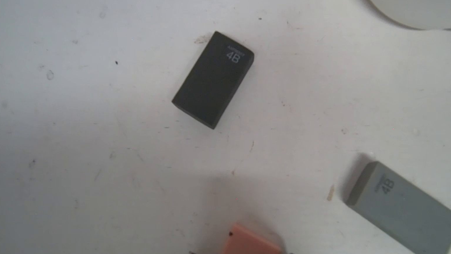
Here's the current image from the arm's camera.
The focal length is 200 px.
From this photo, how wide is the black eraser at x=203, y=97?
0.025 meters
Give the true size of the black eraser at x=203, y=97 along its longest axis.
0.044 meters
